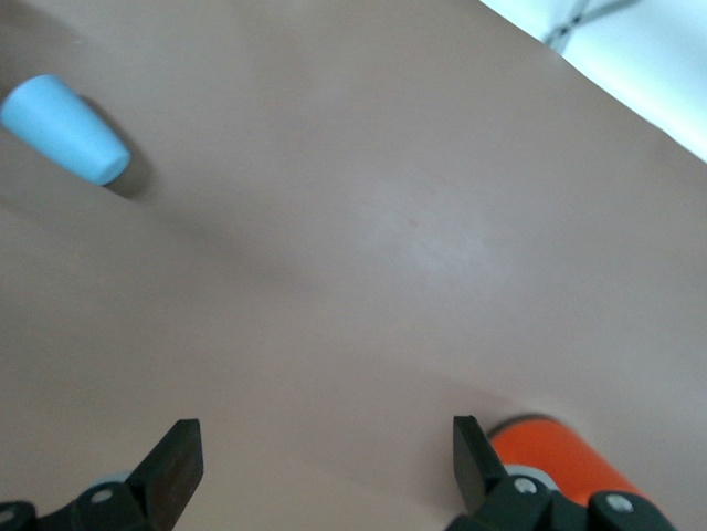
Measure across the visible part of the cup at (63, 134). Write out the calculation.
Real size: about 6.5 cm
Endpoints: (47, 156), (87, 105)
Size in pixels = sqrt((87 - 47)^2 + (156 - 105)^2) = 65 px
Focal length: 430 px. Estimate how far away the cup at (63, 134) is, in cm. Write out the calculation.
Distance from the camera = focal length * real size / size in pixels = 430 * 6.5 / 65 = 43.0 cm
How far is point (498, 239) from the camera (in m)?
0.571
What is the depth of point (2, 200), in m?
0.515
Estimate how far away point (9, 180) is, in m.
0.511
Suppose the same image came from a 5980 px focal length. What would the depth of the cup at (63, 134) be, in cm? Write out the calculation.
Distance from the camera = focal length * real size / size in pixels = 5980 * 6.5 / 65 = 598.0 cm
